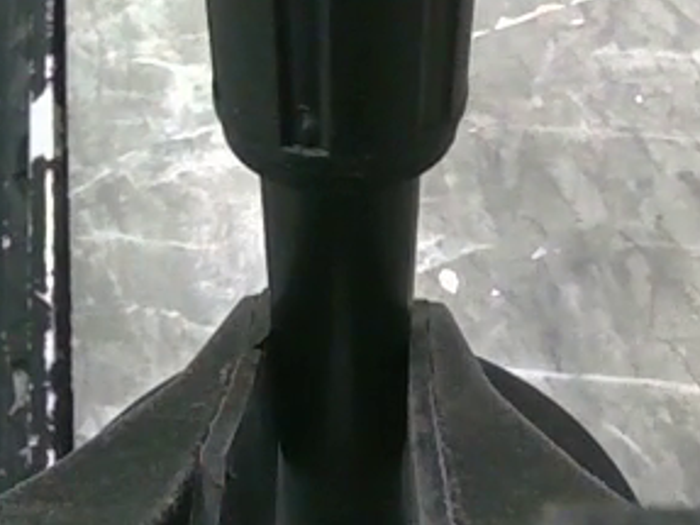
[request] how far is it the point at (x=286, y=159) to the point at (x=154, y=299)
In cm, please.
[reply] Straight line: 27.5cm.
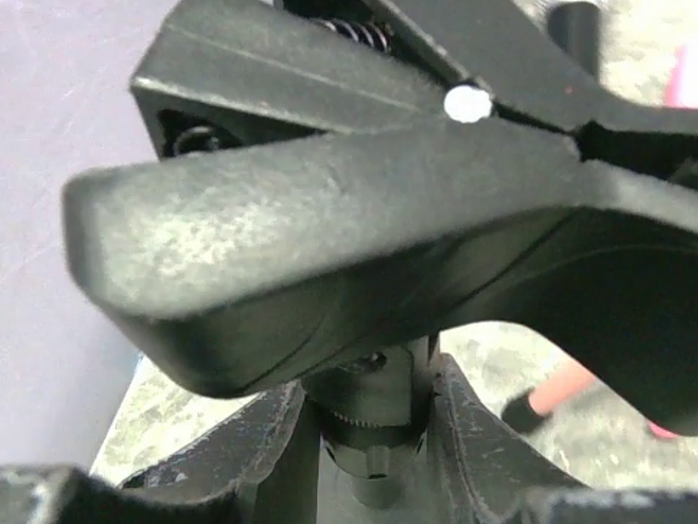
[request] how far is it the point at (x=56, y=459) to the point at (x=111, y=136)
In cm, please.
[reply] Straight line: 19.0cm.
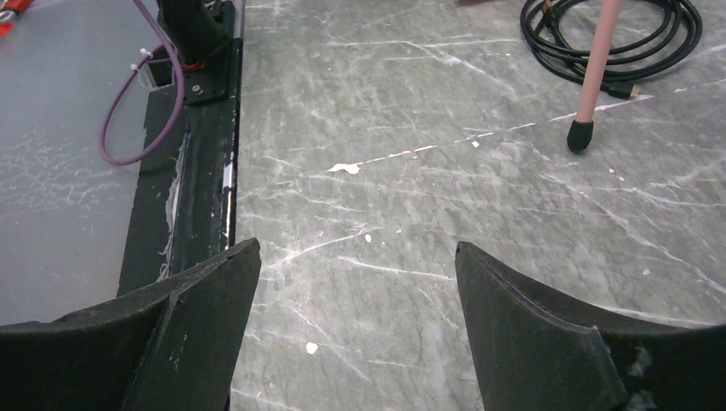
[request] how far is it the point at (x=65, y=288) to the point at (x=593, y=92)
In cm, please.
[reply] Straight line: 54.2cm.
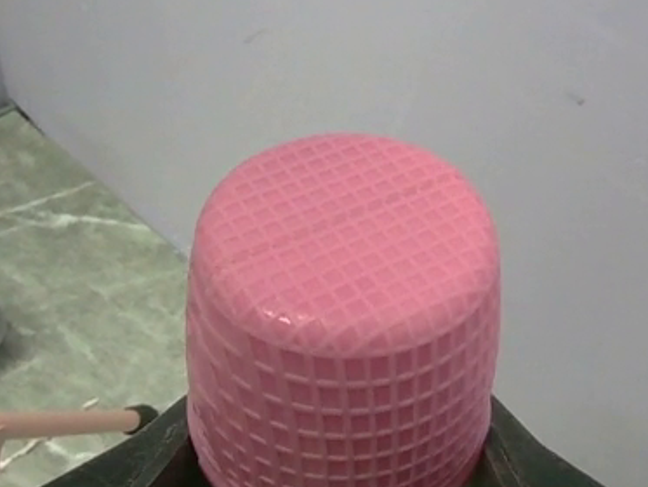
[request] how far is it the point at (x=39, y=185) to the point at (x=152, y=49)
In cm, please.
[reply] Straight line: 19.4cm.
